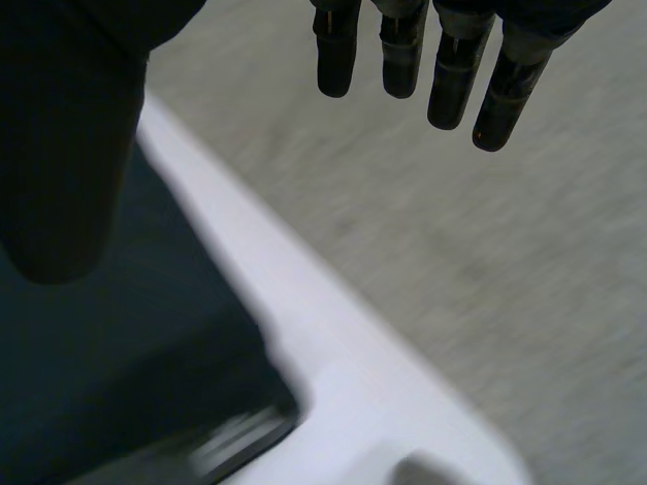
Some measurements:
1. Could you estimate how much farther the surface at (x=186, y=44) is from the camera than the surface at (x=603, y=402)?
12.5 cm.
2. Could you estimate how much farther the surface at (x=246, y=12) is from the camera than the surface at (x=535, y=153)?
10.1 cm.
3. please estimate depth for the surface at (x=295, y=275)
57.3 cm.
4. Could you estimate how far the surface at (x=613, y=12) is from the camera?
48.9 cm.
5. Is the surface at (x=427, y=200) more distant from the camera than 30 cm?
Yep.
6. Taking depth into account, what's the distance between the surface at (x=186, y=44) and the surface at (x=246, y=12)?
12.3 cm.
